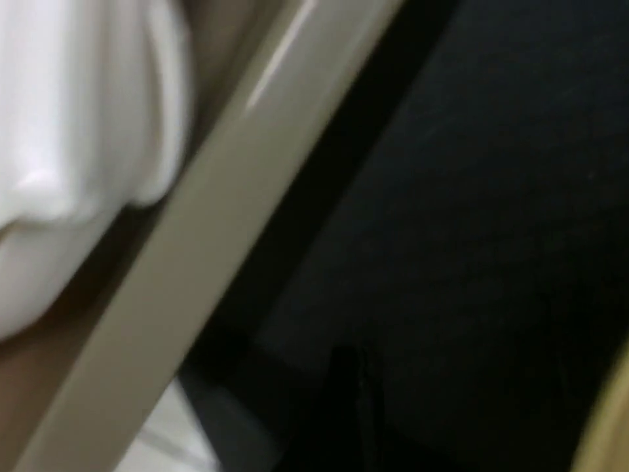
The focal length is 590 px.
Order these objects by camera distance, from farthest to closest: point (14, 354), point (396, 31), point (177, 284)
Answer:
1. point (396, 31)
2. point (14, 354)
3. point (177, 284)

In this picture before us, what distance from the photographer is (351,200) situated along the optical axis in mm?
172

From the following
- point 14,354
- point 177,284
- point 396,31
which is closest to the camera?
point 177,284

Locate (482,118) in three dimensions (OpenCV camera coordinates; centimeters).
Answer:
(4.8, -3.3, 16.9)

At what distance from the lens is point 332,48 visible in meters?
0.079

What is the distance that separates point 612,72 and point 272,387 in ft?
0.433

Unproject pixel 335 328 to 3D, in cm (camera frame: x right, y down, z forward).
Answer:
(0.6, 2.8, 17.9)

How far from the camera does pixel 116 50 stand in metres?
0.107

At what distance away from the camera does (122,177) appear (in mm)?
108

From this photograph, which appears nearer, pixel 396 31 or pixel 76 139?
pixel 76 139

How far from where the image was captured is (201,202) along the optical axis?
0.082m

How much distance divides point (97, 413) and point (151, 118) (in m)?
0.056

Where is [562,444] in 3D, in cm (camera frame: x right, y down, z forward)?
(7.6, 6.4, 18.3)

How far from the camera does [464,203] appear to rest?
0.172 metres

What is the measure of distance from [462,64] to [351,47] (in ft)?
0.319

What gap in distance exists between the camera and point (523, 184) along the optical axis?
0.171 meters

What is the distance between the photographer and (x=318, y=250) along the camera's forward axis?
174mm

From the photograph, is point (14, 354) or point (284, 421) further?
point (284, 421)

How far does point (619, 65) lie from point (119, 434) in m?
0.158

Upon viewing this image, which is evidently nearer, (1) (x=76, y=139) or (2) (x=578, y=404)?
(1) (x=76, y=139)

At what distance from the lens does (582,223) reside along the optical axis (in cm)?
17.3

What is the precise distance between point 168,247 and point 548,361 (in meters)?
0.137
